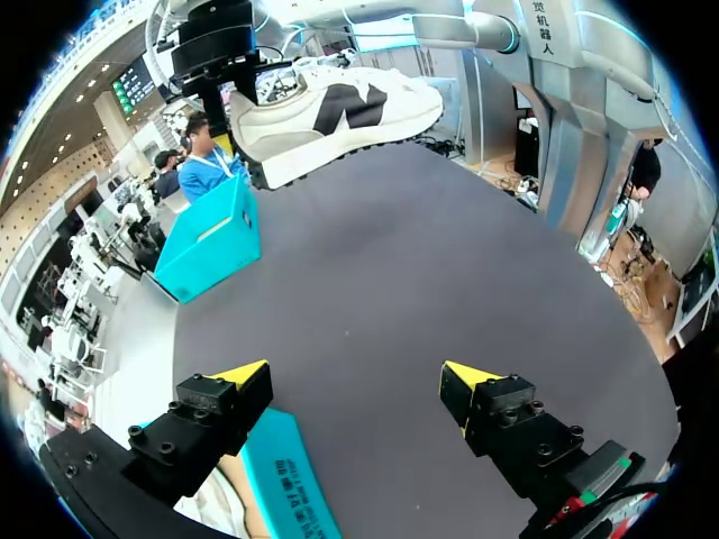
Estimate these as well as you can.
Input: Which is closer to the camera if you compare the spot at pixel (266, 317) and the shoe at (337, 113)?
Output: The shoe at (337, 113).
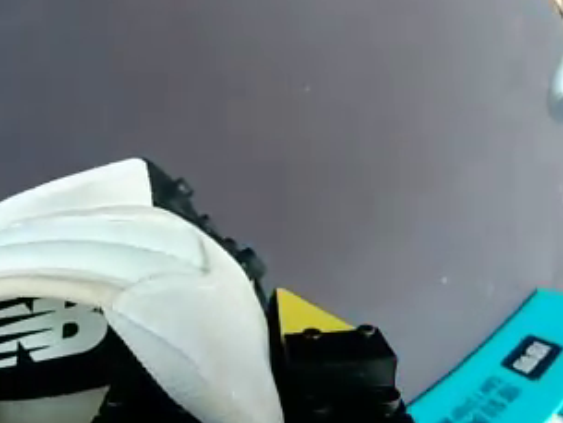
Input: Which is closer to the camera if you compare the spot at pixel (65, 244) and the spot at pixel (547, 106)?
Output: The spot at pixel (65, 244).
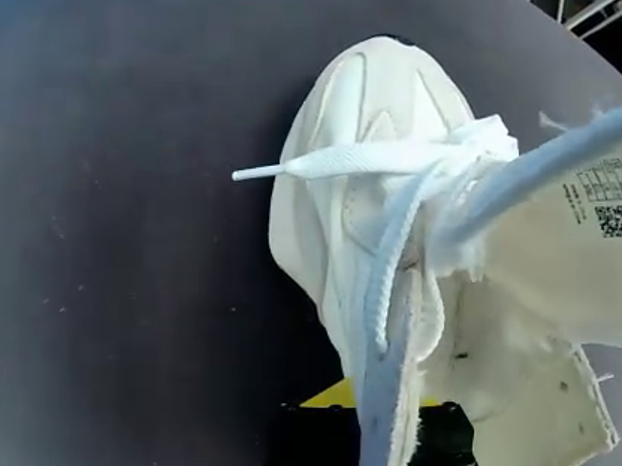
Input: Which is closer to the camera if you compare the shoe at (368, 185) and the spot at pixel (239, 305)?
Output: The shoe at (368, 185).
